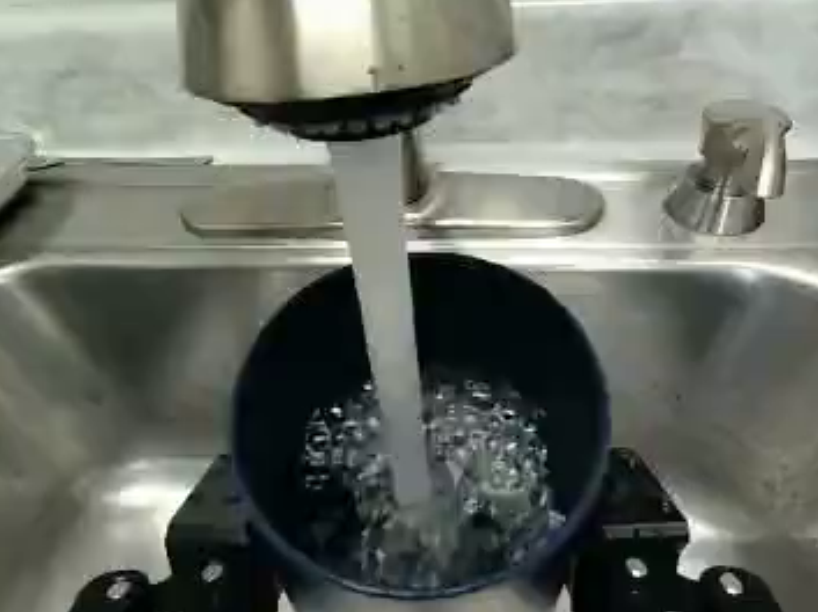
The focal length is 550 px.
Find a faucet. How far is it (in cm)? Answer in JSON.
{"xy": [714, 200], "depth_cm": 30.7}
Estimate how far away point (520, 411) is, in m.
0.154
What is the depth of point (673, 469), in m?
0.375
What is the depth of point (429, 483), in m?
0.142
